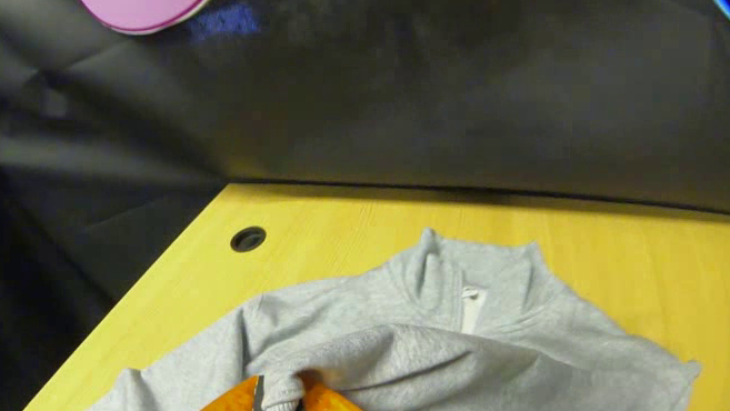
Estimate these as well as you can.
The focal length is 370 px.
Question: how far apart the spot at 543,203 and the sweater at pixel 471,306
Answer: It comes to 21.9 cm.

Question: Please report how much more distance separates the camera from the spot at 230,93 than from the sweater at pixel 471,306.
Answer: Roughly 9.3 cm farther from the camera.

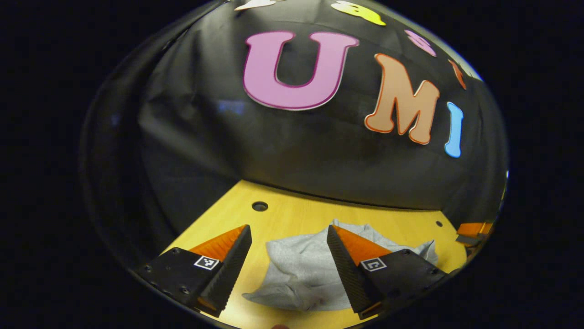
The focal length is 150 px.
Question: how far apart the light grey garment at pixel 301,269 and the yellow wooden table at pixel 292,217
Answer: It comes to 20.9 cm.

